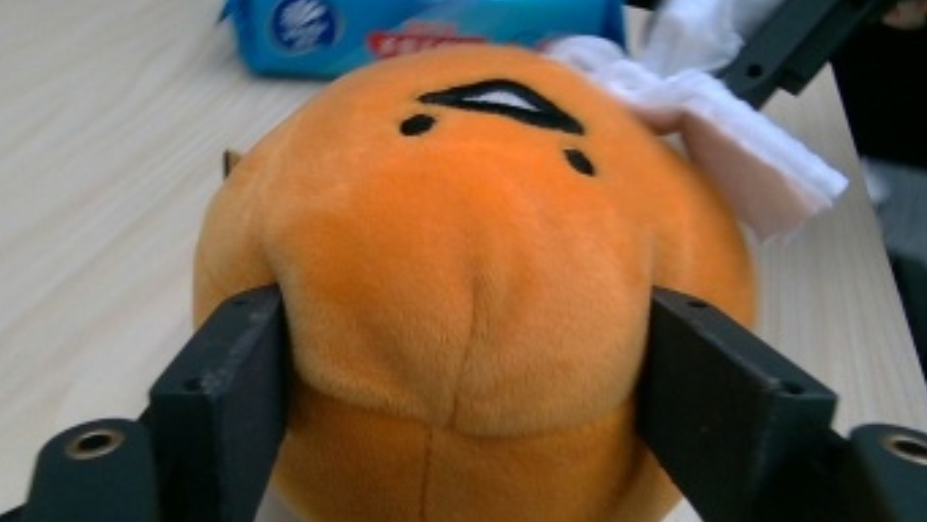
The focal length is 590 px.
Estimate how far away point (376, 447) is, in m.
0.085
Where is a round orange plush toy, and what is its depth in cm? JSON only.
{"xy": [466, 213], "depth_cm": 8.2}
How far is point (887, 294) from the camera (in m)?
0.235
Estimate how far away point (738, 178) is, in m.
0.096
